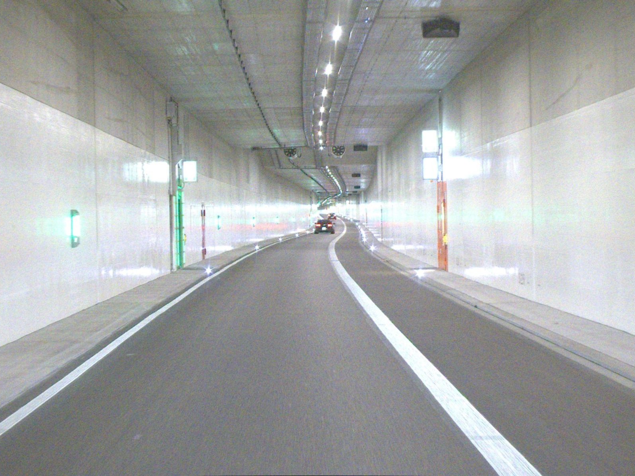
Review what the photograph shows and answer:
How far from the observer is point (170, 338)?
695 inches

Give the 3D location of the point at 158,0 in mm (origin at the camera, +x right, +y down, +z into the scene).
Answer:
(-2414, -3575, 20601)

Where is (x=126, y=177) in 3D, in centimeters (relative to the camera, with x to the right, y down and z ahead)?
(-364, -115, 2588)

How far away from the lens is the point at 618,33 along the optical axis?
17.8 metres

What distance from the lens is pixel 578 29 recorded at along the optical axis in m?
20.4

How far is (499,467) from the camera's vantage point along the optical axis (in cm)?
871

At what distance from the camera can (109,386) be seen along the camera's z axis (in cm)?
1262

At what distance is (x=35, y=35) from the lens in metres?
17.1

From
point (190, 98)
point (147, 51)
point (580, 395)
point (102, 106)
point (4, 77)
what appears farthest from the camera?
point (190, 98)

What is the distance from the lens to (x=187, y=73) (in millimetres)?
31473

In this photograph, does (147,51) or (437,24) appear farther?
(147,51)

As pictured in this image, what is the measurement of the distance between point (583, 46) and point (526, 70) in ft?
16.9

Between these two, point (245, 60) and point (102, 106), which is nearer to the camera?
point (102, 106)

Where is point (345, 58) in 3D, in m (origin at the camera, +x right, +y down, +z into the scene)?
(0.59, -3.81, 28.94)

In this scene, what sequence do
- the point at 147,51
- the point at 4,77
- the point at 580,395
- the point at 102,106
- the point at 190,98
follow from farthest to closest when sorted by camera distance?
1. the point at 190,98
2. the point at 147,51
3. the point at 102,106
4. the point at 4,77
5. the point at 580,395

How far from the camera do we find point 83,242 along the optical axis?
20581 millimetres

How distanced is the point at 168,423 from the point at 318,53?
17243mm

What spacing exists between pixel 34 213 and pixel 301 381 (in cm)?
522

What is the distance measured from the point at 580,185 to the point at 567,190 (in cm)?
114

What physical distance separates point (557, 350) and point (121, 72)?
11.5 metres

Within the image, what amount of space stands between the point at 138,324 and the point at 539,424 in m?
9.93

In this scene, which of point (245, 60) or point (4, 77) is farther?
point (245, 60)

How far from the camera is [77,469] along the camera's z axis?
8479 mm
